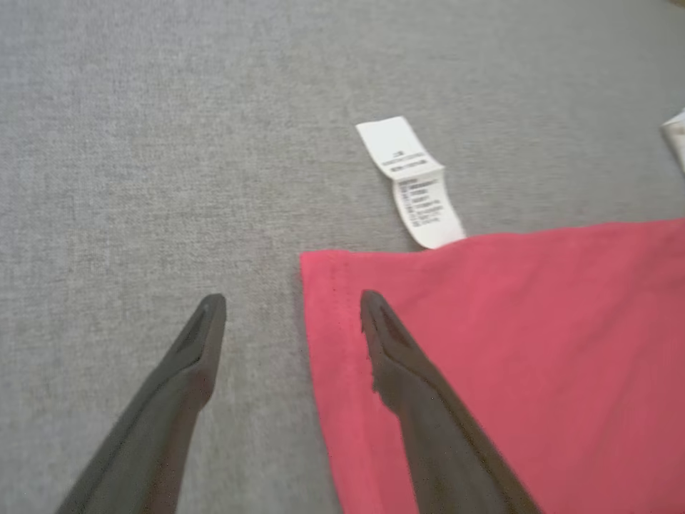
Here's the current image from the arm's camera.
Input: To get to the label located at <404, 161>, must the red cloth located at <579, 323> move right or left in the picture? Return JSON.
Output: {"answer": "left"}
Input: in the photo, does the red cloth located at <579, 323> have to go down or up to get to the label located at <404, 161>? Return JSON.
Output: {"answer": "up"}
